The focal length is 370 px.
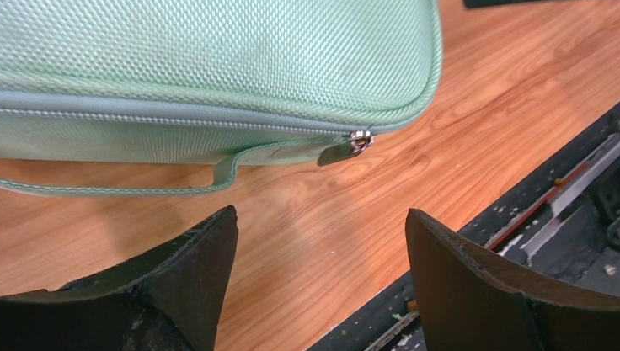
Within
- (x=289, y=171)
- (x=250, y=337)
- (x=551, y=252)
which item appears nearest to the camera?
(x=250, y=337)

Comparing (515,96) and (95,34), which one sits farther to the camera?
(515,96)

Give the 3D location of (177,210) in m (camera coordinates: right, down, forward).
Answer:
(-0.068, 0.018, 0.191)

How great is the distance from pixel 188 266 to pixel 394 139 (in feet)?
0.596

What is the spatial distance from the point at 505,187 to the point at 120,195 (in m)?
0.266

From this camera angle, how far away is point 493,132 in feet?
0.929

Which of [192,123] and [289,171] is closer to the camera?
[192,123]

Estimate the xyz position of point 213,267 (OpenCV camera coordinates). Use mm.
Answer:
(-31, 30, 118)

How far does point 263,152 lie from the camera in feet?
0.545

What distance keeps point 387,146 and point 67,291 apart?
0.204 metres

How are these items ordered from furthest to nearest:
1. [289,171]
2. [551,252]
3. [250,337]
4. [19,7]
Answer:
[551,252], [289,171], [250,337], [19,7]

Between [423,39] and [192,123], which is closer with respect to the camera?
[192,123]

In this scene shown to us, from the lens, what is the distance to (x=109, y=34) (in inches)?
3.87

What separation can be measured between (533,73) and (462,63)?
8.5 cm

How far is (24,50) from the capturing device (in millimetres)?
91

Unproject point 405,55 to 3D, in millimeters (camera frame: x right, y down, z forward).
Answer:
(37, -46, 138)

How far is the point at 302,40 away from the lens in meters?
0.121

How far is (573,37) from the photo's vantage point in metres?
0.345

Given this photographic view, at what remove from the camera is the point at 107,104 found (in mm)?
98

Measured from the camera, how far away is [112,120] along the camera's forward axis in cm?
10.6

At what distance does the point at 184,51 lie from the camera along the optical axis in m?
0.106

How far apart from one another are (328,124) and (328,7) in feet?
0.135
